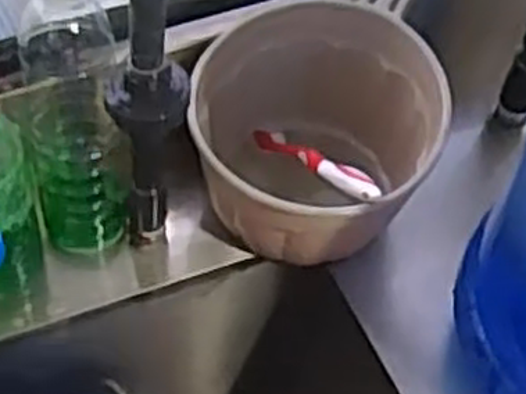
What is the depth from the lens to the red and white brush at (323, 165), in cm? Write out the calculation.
Edge pixels: (254, 133), (381, 196)
Actual size parallel to the image plane ≈ 9.7 cm
Size in the image = √((381 - 254)² + (196 - 133)²) = 142 px
Focal length ≈ 950 px
Distance = focal length · actual size / size in the image = 950 · 9.7 / 142 = 64.9 cm
